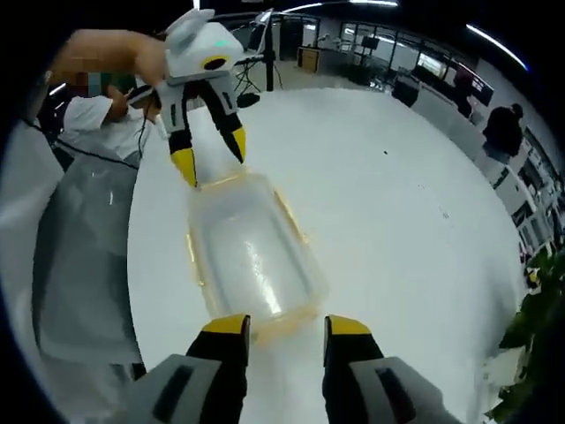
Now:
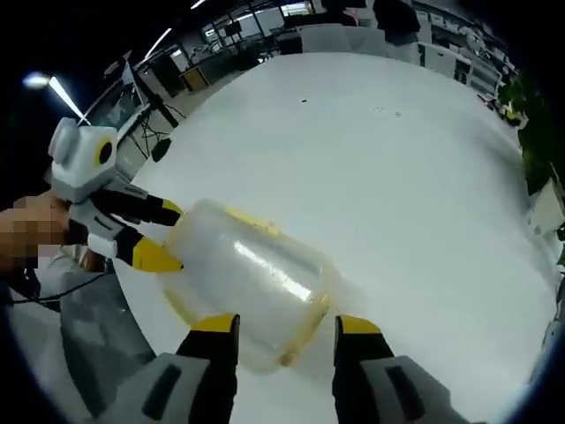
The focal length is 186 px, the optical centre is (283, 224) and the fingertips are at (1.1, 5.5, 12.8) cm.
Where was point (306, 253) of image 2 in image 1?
[313, 273]
